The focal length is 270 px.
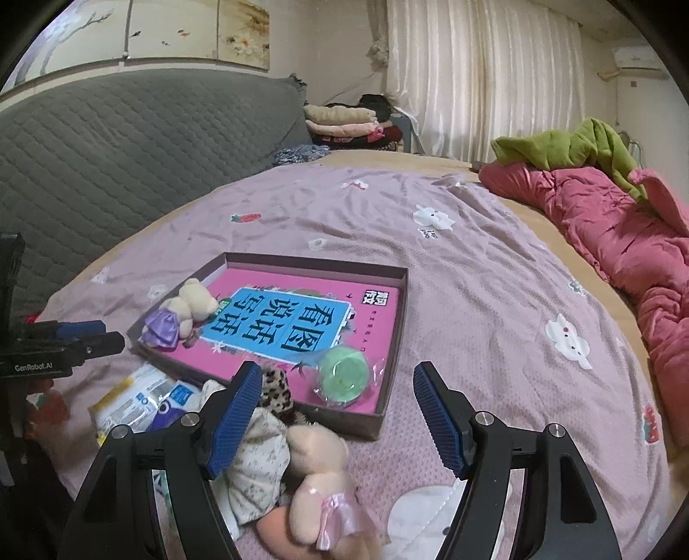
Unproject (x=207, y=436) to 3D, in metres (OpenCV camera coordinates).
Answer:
(-0.040, 0.043, 0.065)

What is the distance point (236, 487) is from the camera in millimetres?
120

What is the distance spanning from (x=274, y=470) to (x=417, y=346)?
0.625 feet

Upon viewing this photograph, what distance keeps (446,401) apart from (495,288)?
0.321 m

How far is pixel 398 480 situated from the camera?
0.153 meters

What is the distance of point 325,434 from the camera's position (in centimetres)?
15.5

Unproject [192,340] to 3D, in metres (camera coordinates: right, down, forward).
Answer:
(-0.177, 0.054, 0.281)

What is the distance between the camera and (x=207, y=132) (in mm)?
812

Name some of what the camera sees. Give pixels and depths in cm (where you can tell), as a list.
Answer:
- pink-dressed teddy (323, 483): 12.8 cm
- green wrapped ball (345, 377): 19.9 cm
- shallow box (390, 328): 29.0 cm
- grey quilted headboard (129, 138)
- green garment (573, 147)
- purple dress (162, 329): 25.6 cm

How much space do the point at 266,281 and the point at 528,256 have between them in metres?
0.472

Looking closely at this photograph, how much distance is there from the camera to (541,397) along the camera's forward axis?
7.68 inches

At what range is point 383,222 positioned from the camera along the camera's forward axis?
20.81 inches

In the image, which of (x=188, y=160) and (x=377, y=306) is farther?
(x=188, y=160)

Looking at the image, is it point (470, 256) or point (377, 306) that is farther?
point (470, 256)

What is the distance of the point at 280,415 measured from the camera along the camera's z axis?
6.78 inches

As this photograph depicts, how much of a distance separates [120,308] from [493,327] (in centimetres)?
54.7

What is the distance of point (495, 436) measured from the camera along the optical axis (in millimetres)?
61
